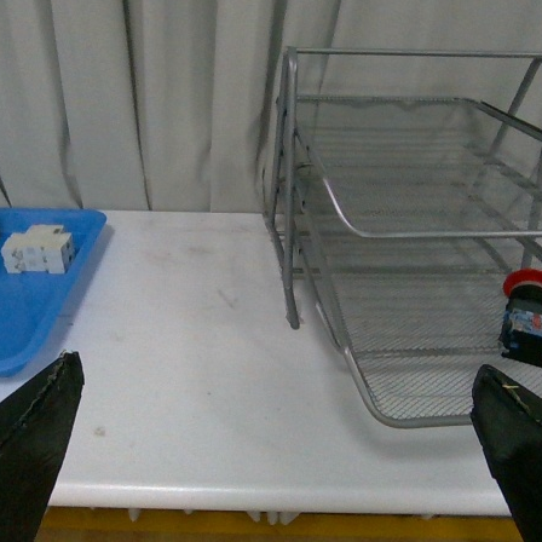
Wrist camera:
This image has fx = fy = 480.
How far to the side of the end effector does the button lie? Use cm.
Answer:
right by 20.4 cm
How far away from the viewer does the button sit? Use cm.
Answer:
~32.9 cm
